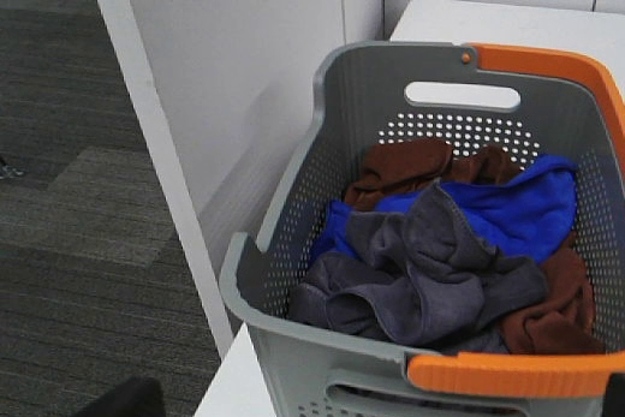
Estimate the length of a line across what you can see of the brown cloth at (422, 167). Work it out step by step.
True size: about 16.1 cm
Edges: (355, 181), (504, 150)
Size in the image = sqrt((504 - 355)^2 + (181 - 150)^2) = 152 px
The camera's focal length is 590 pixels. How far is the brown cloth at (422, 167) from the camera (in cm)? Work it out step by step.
Depth = focal length * true size / size in the image = 590 * 16.1 / 152 = 62.5 cm
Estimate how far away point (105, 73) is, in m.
2.39
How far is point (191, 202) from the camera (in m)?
0.55
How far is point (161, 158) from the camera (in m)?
0.51
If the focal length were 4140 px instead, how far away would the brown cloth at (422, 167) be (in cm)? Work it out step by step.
Depth = focal length * true size / size in the image = 4140 * 16.1 / 152 = 438.5 cm
